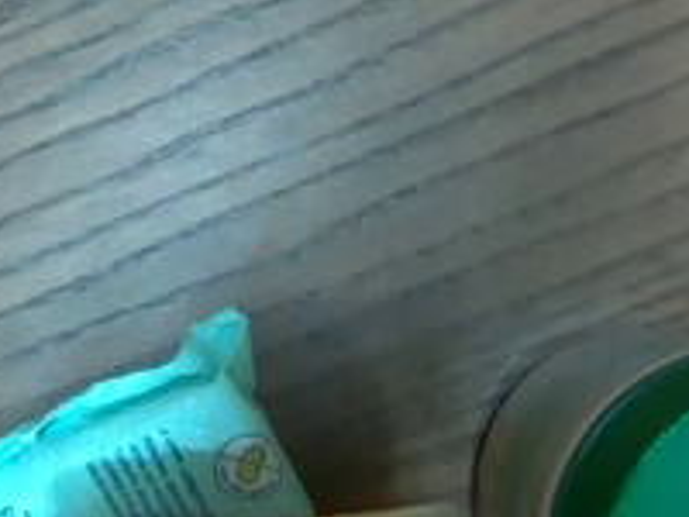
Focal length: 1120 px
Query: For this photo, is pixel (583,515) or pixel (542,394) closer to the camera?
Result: pixel (583,515)
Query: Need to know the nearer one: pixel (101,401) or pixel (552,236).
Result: pixel (101,401)
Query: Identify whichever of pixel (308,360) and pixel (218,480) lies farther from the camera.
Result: pixel (308,360)
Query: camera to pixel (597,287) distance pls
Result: 0.243 meters
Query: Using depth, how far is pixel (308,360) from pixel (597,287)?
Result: 0.062 meters
